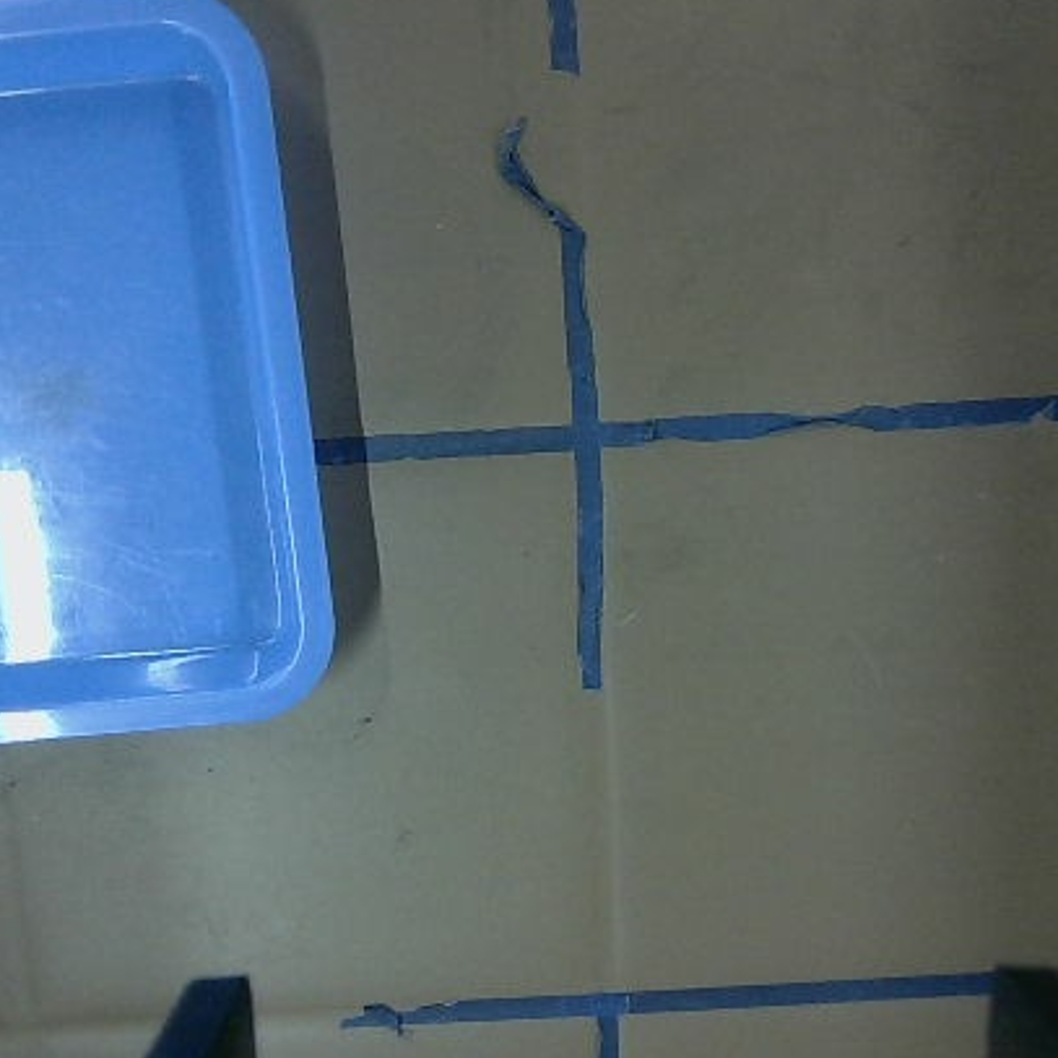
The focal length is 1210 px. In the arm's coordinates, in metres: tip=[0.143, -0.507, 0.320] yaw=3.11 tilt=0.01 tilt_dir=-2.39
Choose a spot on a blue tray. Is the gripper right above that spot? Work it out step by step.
Blue tray: at (3, 479)
Going straight down, the gripper lands at: (552, 625)
Gap right in the picture ≈ -0.212 m
Gap up in the picture ≈ 0.062 m
Picture right, in the arm's axes = (cos(yaw), sin(yaw)) = (cos(3.11), sin(3.11)) = (-1.000, 0.032)
Picture up, in the arm's axes = (-sin(yaw), cos(yaw)) = (-0.032, -1.000)
Move = gap right × picture right + gap up × picture up = -0.212 × (-1.000, 0.032) + 0.062 × (-0.032, -1.000) = (0.210, -0.069) m
Goal = tip + move = (0.143, -0.507) + (0.210, -0.069) = (0.353, -0.576) m
Length of the move = √(0.210² + (-0.069)²) = 0.221 m
Lined up (within 0.02 m)? 0.221 ≥ 0.02, so no
